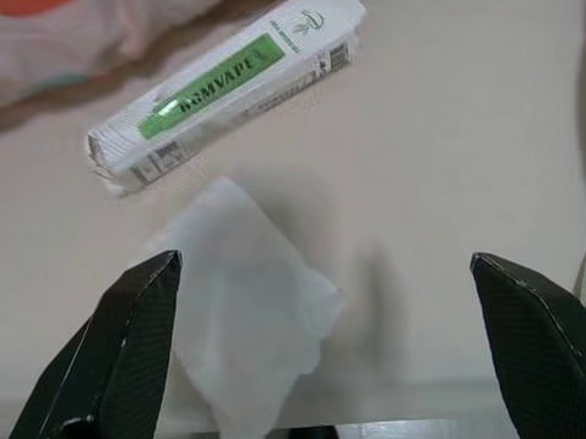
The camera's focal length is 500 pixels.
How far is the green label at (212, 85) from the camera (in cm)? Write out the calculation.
True size ≈ 7.3 cm
Edges: (141, 133), (276, 44)
Apparent size = sqrt((276 - 141)^2 + (133 - 44)^2) = 162 px
Depth = focal length * true size / apparent size = 500 * 7.3 / 162 = 22.5 cm
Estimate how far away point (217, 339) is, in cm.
20.6
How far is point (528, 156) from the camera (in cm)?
22.4
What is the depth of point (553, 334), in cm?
7.9
